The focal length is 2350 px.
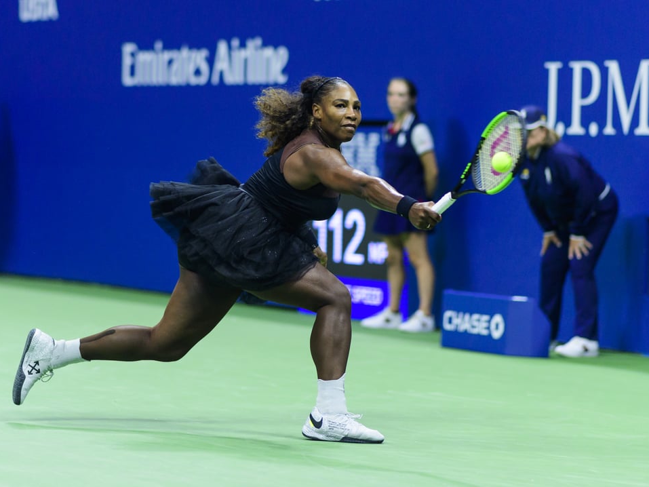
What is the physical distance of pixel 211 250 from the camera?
10601 millimetres

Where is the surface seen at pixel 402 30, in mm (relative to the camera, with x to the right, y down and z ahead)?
(677, -1845, 20391)

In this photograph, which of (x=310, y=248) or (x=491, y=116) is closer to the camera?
(x=310, y=248)

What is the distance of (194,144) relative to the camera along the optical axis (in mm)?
24046

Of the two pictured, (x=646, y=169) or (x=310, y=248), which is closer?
(x=310, y=248)

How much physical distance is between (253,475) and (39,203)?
746 inches

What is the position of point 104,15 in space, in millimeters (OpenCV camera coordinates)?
(-2431, -2517, 25998)

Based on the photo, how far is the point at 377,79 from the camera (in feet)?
68.2

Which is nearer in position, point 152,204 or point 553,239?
point 152,204

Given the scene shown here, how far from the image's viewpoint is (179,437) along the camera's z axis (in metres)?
10.5

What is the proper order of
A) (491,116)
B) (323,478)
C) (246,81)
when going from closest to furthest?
(323,478) → (491,116) → (246,81)

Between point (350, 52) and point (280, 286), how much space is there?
10.8 metres

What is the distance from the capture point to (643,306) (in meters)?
17.3

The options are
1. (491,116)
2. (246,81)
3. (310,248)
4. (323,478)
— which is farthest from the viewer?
(246,81)

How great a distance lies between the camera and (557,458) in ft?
33.2

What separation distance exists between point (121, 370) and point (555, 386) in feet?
8.75

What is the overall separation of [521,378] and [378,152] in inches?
227

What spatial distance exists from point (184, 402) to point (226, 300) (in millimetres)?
1802

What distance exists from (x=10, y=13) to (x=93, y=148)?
9.49 feet

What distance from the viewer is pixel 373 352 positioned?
1695 cm

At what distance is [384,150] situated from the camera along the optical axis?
19844mm

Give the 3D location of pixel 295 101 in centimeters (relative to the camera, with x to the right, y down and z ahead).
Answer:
(-14, -66, 1094)

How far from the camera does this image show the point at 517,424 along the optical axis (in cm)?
1183
